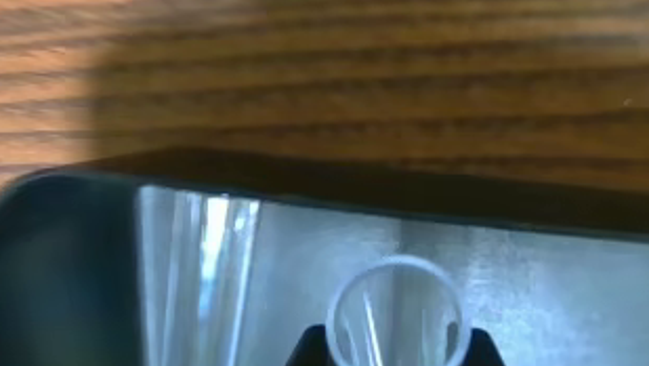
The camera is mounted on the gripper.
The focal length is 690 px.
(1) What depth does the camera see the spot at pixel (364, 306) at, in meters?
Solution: About 0.160 m
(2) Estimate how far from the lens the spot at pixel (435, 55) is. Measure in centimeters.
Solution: About 14.2 cm
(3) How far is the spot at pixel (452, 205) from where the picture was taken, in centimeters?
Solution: About 14.0 cm
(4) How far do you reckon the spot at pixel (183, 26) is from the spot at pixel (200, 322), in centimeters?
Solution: About 7.0 cm
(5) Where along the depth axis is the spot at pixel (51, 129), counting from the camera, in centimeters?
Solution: About 17.0 cm
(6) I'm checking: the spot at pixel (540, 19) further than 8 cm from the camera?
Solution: Yes
